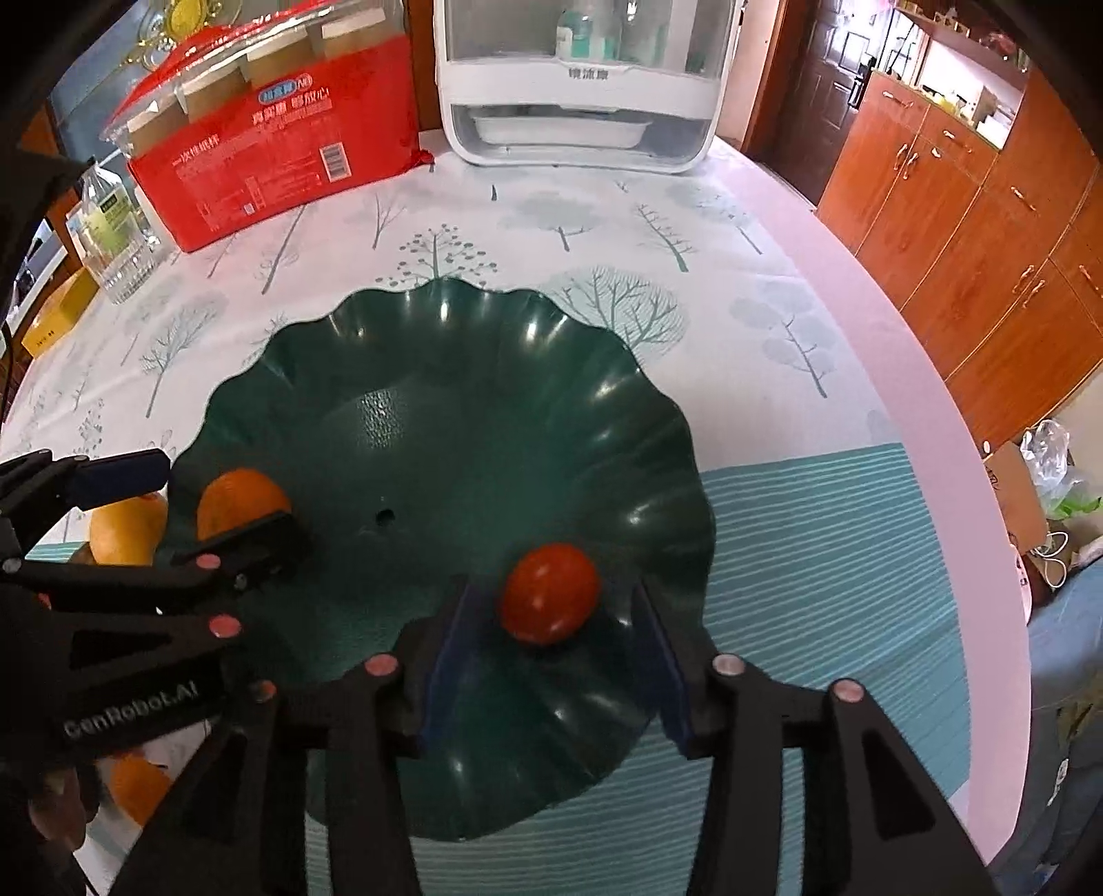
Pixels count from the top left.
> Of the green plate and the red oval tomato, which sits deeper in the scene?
the green plate
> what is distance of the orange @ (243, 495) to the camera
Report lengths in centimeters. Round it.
13 cm
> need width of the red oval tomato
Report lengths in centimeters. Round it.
3 cm
